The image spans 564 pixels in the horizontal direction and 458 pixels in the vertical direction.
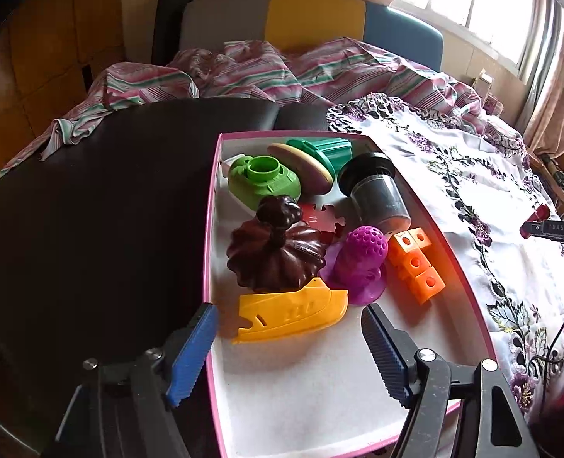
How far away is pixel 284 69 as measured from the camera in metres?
0.546

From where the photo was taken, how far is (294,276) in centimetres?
13.5

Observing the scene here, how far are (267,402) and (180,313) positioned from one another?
0.087m

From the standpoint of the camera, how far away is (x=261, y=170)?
0.199 m

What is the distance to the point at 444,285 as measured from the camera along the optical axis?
14.4 centimetres

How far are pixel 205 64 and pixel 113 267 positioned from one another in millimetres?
721

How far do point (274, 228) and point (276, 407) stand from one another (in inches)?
4.17

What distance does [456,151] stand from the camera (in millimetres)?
386

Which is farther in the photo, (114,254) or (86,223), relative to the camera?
(86,223)

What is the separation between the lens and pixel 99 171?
0.865 ft

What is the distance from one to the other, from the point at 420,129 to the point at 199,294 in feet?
1.687

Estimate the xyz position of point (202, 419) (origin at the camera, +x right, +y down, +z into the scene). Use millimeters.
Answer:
(-51, 117, 106)

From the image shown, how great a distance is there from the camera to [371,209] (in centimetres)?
17.9

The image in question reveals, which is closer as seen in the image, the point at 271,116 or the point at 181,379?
the point at 181,379

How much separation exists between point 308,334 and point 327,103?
57.0cm

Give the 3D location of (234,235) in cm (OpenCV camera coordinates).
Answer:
(-3.2, 0.4, 15.6)

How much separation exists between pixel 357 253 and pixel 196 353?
111 millimetres

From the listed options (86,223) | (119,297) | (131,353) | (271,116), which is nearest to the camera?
(131,353)

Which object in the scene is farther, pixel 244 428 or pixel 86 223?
pixel 86 223

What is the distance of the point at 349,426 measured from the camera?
102mm

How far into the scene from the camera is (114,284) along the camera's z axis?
161mm

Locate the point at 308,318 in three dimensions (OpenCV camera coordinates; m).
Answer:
(0.014, 0.050, 0.126)

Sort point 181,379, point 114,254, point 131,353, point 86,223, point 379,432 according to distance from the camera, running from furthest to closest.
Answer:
point 86,223 → point 114,254 → point 131,353 → point 379,432 → point 181,379
